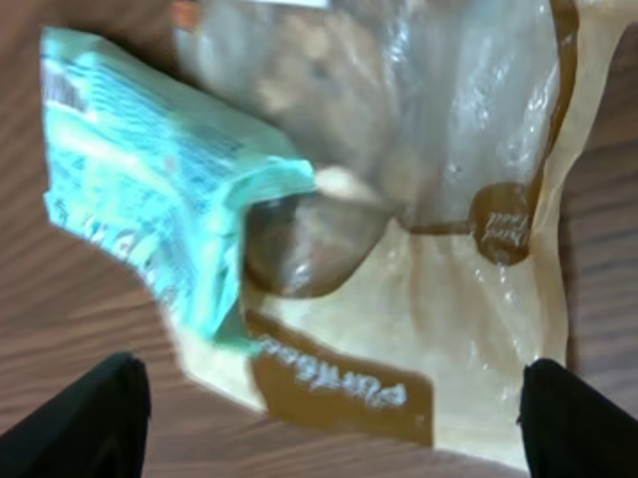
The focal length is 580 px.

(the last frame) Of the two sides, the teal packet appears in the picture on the left.
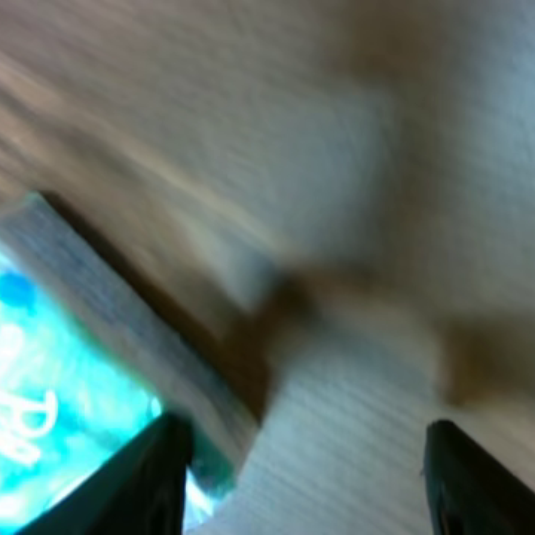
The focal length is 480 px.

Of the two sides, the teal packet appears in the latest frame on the left.
